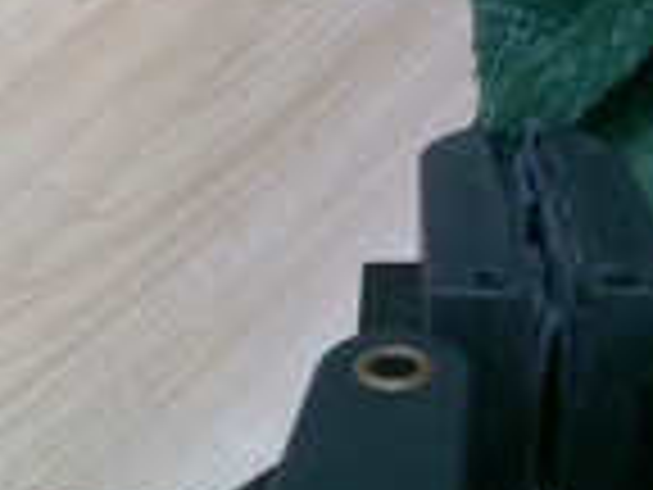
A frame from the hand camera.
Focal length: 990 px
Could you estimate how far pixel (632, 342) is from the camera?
3.0in
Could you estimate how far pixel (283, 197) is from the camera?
8.9in
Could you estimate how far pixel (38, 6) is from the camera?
10.2in
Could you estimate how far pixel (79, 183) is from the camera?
9.4in
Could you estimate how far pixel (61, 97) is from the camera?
9.8in
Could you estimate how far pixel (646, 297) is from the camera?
2.9in
